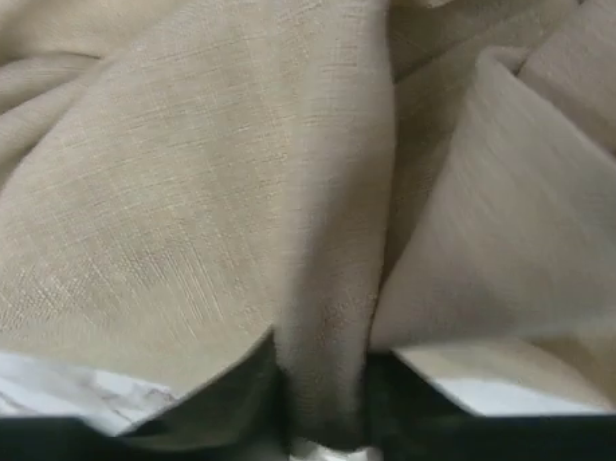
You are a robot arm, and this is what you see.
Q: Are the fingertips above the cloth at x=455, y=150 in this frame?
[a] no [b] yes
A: [a] no
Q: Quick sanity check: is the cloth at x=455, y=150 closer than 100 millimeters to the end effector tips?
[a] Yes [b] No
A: [a] Yes
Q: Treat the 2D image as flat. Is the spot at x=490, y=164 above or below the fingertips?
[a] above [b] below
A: [a] above
